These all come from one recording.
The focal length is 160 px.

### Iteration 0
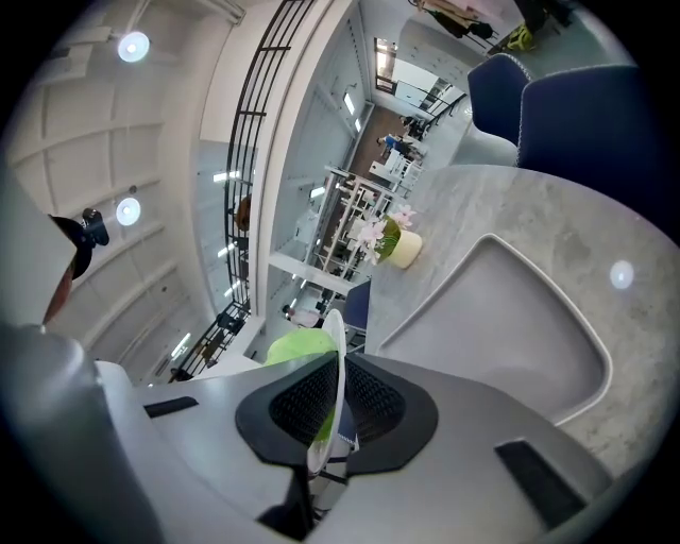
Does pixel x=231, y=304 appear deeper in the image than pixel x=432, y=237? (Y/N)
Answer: Y
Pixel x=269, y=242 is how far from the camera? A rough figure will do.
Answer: Around 3.1 m
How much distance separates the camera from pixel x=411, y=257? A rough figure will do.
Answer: Around 0.5 m

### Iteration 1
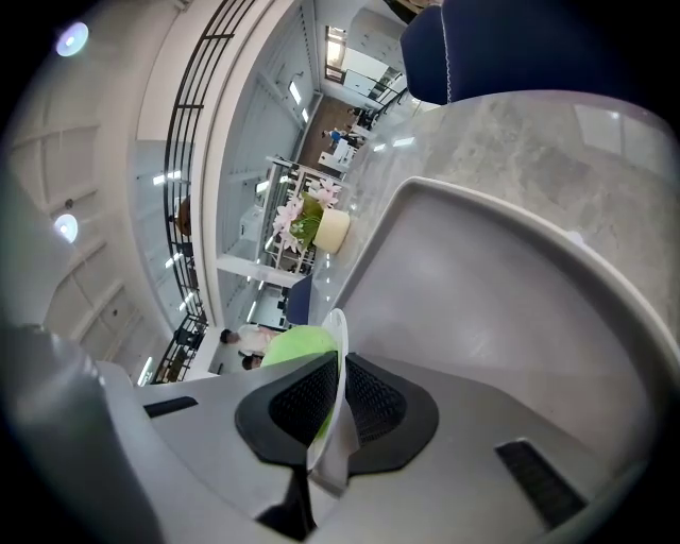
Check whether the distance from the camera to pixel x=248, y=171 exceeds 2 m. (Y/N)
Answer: Y
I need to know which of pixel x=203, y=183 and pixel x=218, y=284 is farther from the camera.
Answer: Pixel x=218, y=284
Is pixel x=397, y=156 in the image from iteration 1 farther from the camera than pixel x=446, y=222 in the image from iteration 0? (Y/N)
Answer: N
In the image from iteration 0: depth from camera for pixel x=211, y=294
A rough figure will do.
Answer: Around 5.1 m
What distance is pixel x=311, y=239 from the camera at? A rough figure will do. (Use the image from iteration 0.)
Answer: Around 2.9 m
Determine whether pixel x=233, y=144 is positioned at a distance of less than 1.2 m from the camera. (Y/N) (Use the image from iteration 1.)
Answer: N
